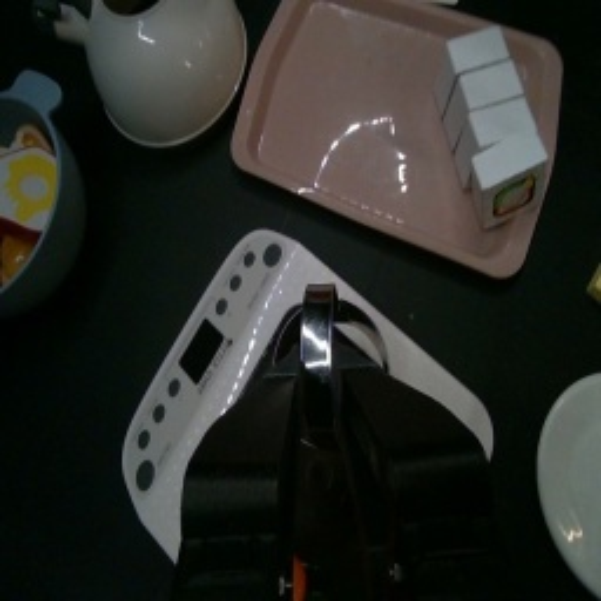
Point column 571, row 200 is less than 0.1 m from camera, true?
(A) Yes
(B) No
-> (B)
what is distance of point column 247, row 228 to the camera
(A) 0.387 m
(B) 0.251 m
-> (B)
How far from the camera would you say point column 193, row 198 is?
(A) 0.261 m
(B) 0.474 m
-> (A)
